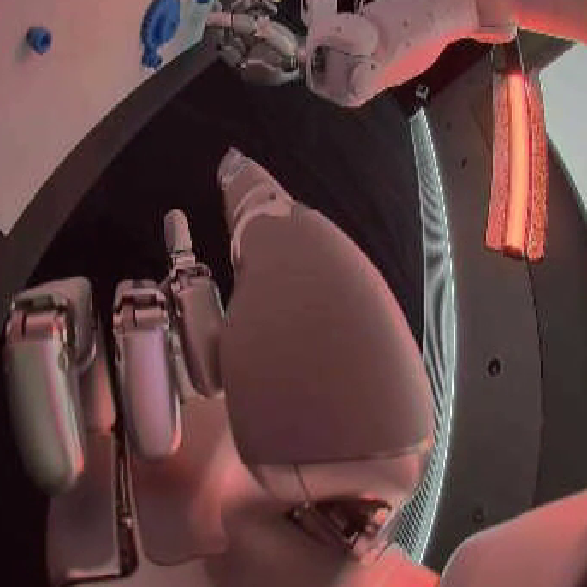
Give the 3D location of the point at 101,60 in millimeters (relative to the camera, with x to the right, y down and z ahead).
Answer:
(-171, -175, 117)

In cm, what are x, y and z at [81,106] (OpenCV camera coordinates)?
(-20.1, -14.5, 12.8)

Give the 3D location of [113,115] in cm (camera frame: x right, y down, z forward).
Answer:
(-22.8, -18.6, 20.0)

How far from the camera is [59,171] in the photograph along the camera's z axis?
14.9cm

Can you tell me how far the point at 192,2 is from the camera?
185 millimetres

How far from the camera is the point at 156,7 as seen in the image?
0.130 metres

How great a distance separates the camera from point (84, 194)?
22.9 centimetres

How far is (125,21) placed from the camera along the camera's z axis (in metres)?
0.112

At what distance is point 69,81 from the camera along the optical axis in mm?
94

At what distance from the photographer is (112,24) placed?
10.0 centimetres

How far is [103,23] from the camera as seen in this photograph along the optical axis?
0.090m

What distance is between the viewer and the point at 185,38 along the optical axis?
0.236 meters
